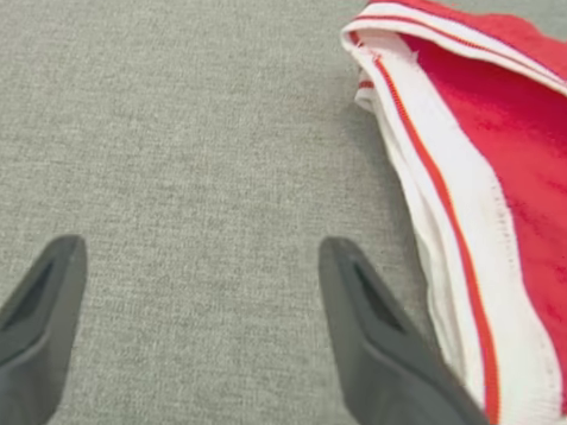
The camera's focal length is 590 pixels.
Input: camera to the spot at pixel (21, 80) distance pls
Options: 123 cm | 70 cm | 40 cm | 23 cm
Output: 23 cm
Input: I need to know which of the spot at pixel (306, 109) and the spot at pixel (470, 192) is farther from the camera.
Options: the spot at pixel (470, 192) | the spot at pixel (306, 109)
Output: the spot at pixel (306, 109)
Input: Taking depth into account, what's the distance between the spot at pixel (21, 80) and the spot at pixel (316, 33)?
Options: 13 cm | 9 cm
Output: 13 cm
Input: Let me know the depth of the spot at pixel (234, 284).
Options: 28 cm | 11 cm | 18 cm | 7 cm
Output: 18 cm
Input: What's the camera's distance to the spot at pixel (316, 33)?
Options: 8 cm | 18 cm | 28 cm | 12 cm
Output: 28 cm
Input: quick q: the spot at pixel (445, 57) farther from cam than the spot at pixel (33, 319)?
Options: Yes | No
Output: Yes
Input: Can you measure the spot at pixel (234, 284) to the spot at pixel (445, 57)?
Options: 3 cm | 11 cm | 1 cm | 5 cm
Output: 11 cm
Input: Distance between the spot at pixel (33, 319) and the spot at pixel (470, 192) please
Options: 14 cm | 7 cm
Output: 14 cm
